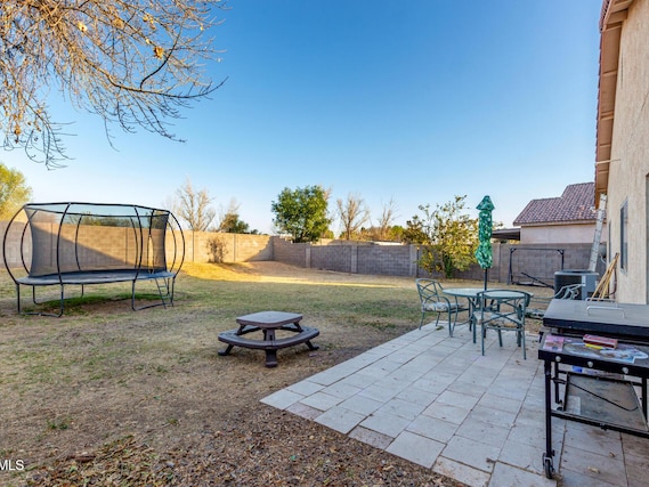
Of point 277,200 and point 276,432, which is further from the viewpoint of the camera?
point 277,200

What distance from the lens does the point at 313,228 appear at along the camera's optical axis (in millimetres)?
20098

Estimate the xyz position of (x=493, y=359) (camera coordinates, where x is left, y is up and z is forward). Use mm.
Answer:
(-1749, -1214, 3507)

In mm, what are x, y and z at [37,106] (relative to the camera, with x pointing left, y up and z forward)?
(2647, 1258, 2872)

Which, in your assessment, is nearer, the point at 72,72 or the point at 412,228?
the point at 72,72

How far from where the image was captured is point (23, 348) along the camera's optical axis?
12.2 feet

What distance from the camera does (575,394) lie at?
2714 millimetres

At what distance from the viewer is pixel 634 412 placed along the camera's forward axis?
240 cm

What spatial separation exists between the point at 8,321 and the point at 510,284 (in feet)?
42.8

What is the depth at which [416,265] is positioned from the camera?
14.0m

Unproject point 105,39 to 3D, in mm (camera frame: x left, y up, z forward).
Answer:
(2028, 1885, 2919)

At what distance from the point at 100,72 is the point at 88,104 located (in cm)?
35

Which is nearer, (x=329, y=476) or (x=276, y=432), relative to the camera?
(x=329, y=476)

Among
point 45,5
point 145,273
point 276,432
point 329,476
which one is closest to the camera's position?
point 329,476

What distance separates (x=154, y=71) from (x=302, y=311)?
182 inches

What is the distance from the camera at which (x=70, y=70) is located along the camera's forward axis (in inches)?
113

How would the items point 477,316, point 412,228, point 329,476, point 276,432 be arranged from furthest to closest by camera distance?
point 412,228
point 477,316
point 276,432
point 329,476

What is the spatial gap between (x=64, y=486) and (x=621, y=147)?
6.90 m

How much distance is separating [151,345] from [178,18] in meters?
3.58

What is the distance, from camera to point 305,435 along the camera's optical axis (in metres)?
2.01

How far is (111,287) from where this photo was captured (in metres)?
9.00

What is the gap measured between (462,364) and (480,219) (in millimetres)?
3236

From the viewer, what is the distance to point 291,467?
1.70 metres
